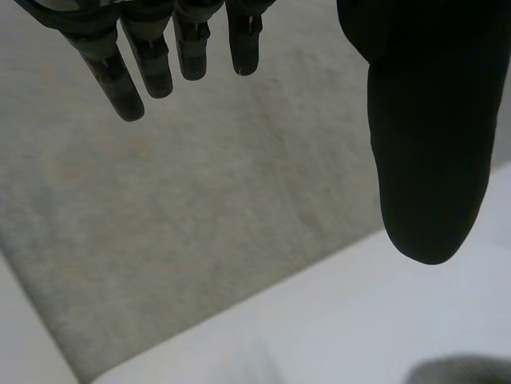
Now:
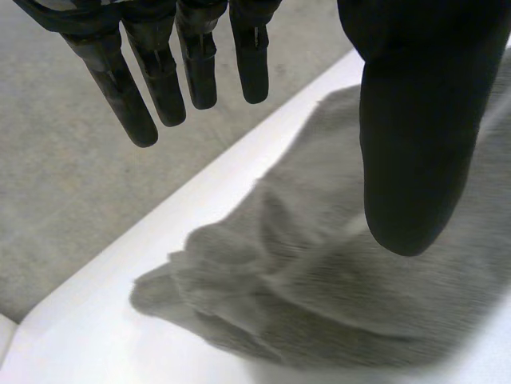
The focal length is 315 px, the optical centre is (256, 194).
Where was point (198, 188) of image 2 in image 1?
[277, 301]
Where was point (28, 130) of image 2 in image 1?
[148, 218]
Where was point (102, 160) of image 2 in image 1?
[198, 253]
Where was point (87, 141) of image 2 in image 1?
[191, 234]
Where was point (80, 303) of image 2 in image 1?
out of view
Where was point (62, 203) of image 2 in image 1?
[154, 284]
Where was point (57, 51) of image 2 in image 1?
[191, 159]
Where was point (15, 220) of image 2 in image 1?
[113, 291]
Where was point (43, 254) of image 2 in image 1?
[124, 327]
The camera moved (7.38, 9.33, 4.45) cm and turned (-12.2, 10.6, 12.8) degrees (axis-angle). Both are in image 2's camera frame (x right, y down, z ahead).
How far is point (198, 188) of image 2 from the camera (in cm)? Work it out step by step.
Match in image 1: (277, 301)
Lens distortion: small
With the camera's turn undone = (277, 301) rotated by (12.2, -10.6, -12.8) degrees = (234, 230)
Disparity in y = 230 - 188 = 42 px
Pixels from centre = 230 - 194 = 36 px
Depth = (focal length × move down - pixels from centre × move ahead) / disparity = (315 × 9.33 - 36 × 4.45) / 42 = (2938.95 - 160.2) / 42 = 2778.75 / 42 = 66.2 cm
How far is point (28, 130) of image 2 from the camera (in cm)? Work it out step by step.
Match in image 1: (148, 218)
Lens distortion: small
With the camera's turn undone = (148, 218) rotated by (12.2, -10.6, -12.8) degrees = (79, 183)
Disparity in y = 183 - 130 = 53 px
Pixels from centre = 183 - 194 = -11 px
Depth = (focal length × move down - pixels from centre × move ahead) / disparity = (315 × 9.33 - (-11) × 4.45) / 53 = (2938.95 - (-48.95)) / 53 = 2987.9 / 53 = 56.4 cm
